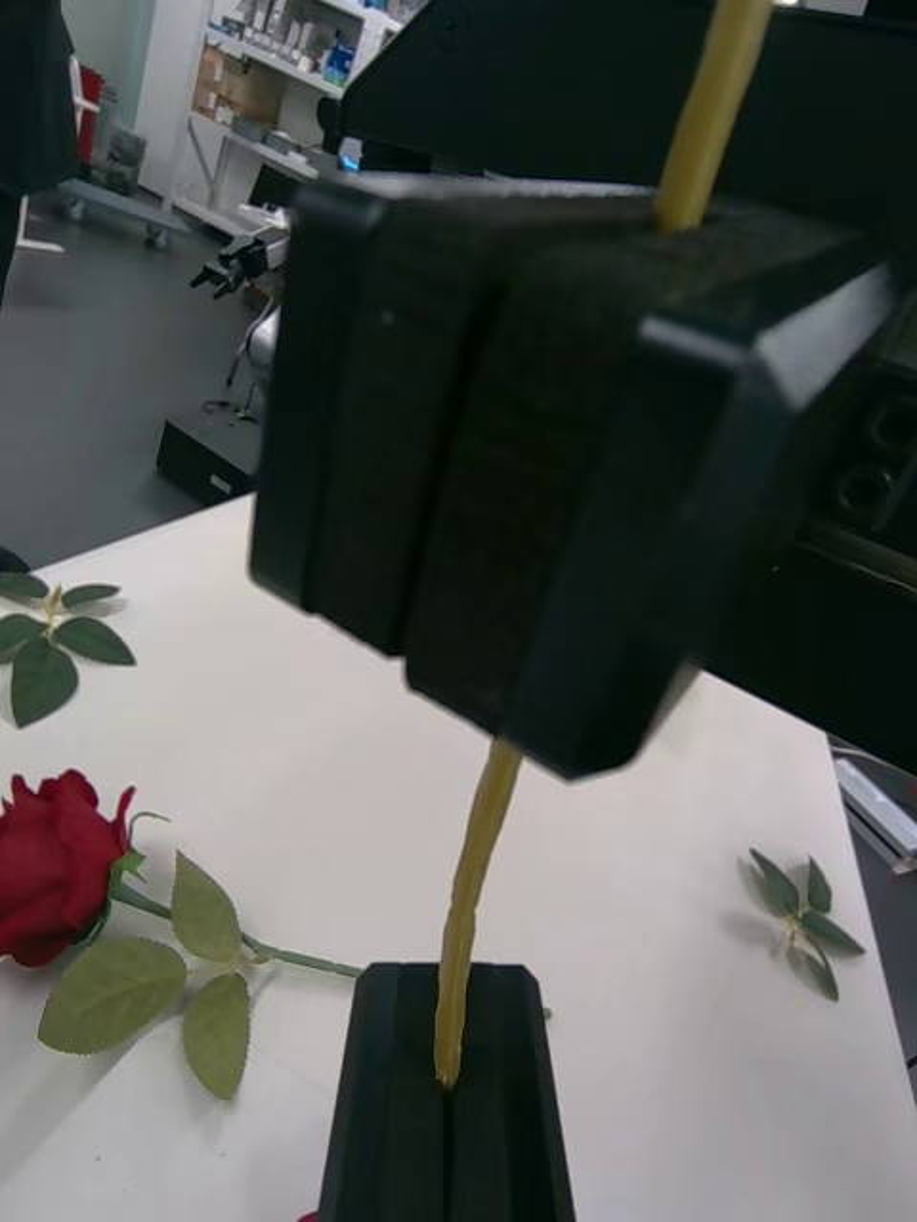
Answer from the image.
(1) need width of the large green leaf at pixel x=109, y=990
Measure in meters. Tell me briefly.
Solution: The large green leaf at pixel x=109, y=990 has a width of 0.062 m.
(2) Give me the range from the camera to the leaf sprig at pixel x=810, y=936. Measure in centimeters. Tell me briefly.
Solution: The leaf sprig at pixel x=810, y=936 is at a depth of 58.0 cm.
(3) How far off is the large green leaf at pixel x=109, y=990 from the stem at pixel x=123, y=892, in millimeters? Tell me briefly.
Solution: Straight-line distance, the stem at pixel x=123, y=892 to the large green leaf at pixel x=109, y=990: 51 mm.
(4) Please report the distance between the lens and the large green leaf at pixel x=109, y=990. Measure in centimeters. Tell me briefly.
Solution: The large green leaf at pixel x=109, y=990 sits 31.8 cm from the camera.
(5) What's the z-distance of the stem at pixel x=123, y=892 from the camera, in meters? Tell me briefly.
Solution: The estimated depth of the stem at pixel x=123, y=892 from the camera is 0.360 m.
